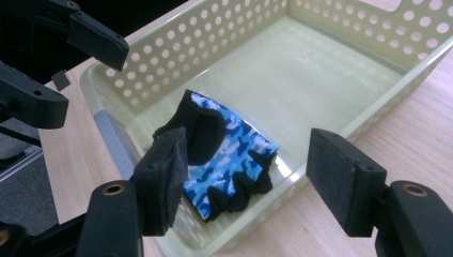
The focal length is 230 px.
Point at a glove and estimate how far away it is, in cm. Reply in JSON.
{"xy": [232, 153], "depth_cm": 21.4}
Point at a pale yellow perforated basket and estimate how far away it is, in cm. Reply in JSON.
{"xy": [309, 63], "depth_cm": 28.2}
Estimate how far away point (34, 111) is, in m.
0.11
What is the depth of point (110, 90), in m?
0.25
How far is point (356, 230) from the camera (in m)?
0.07
